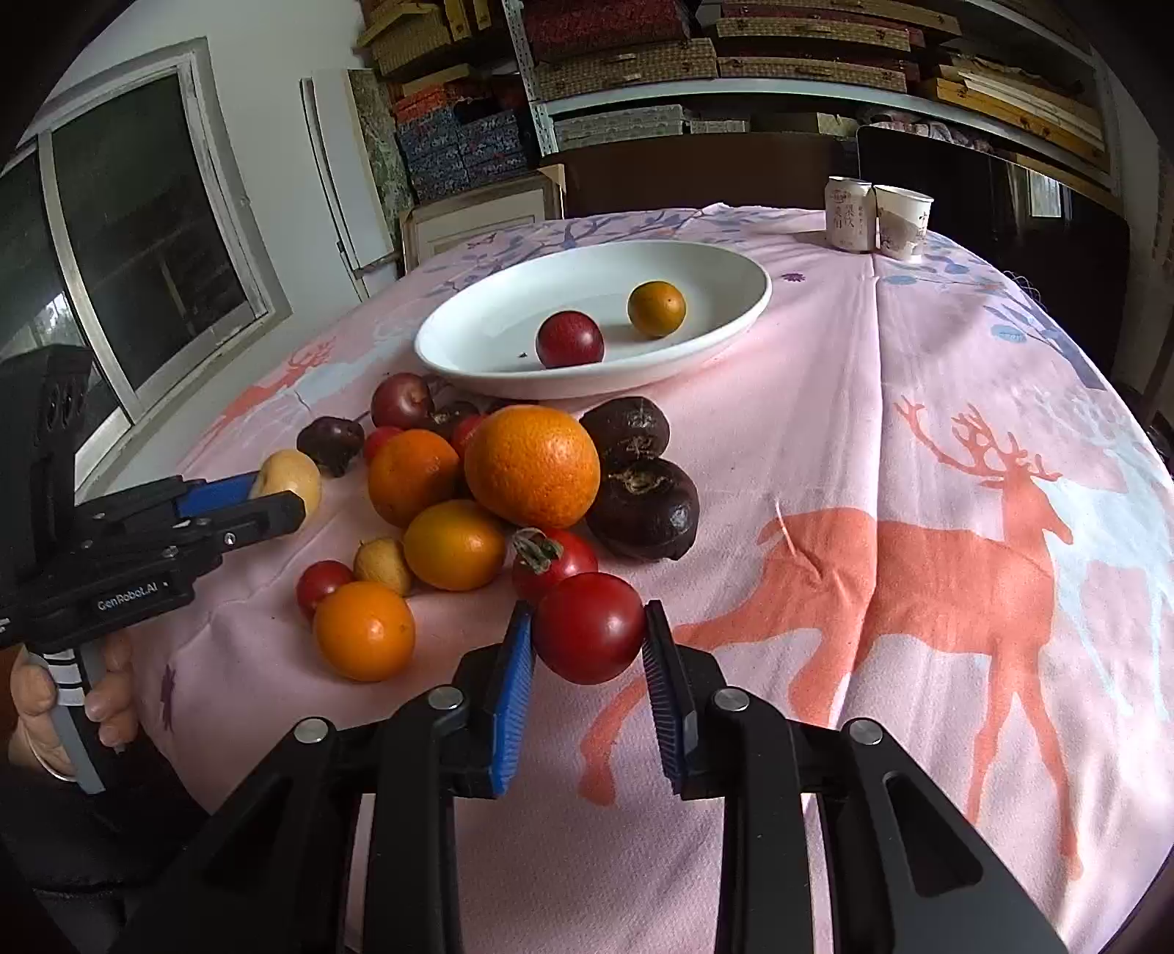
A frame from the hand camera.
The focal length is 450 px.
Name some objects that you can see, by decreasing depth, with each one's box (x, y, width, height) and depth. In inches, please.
1. patterned storage box: [468, 151, 60, 36], 48.8 in
2. patterned storage box: [398, 106, 61, 58], 45.8 in
3. brown wooden chair: [544, 132, 312, 85], 35.5 in
4. white can: [825, 176, 52, 76], 14.5 in
5. white paper cup: [874, 185, 59, 76], 13.2 in
6. white oval plate: [415, 240, 357, 159], 13.2 in

